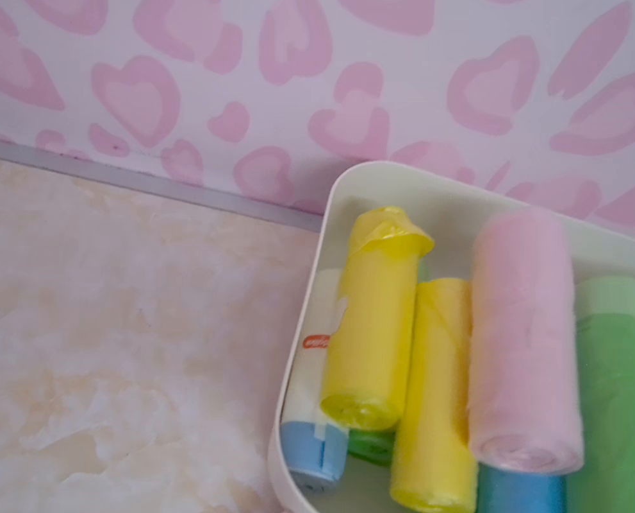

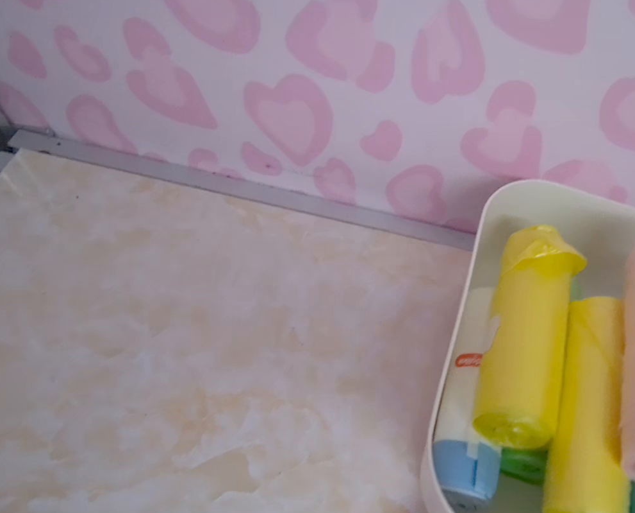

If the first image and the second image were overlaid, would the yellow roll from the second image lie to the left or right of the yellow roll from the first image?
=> right
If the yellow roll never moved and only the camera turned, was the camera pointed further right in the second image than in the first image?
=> no
